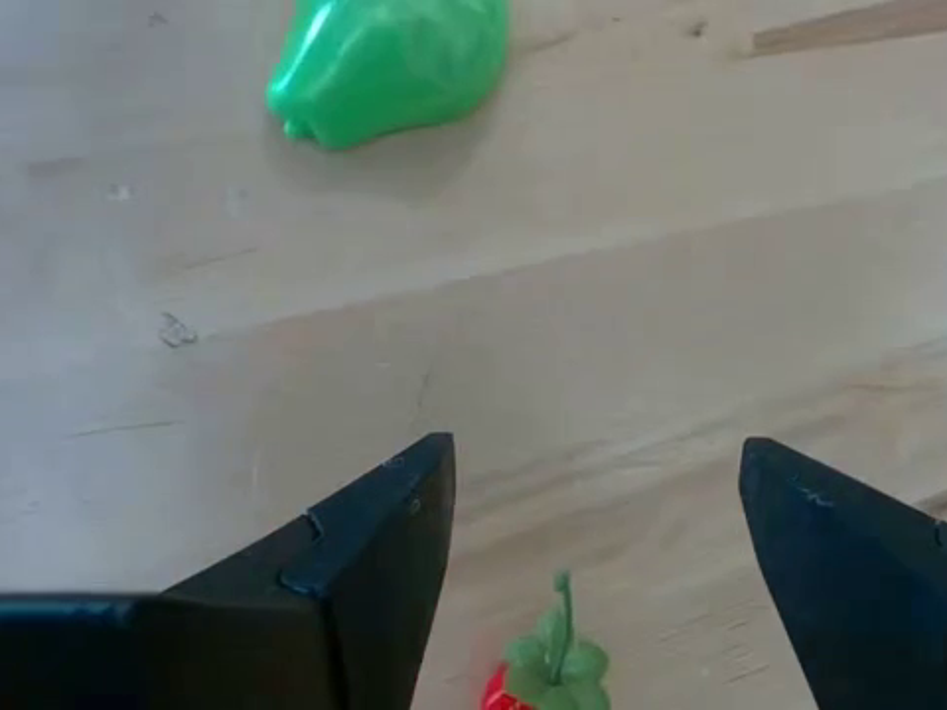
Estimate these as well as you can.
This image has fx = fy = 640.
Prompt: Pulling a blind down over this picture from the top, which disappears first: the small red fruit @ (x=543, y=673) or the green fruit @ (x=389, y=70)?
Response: The green fruit

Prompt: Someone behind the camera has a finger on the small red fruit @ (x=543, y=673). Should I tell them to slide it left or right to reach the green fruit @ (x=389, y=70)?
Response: Left

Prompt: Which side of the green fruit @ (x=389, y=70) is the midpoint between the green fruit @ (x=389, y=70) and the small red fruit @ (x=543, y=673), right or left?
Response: Right

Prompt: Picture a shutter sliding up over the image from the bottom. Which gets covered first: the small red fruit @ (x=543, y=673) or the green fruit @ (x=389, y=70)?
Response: The small red fruit

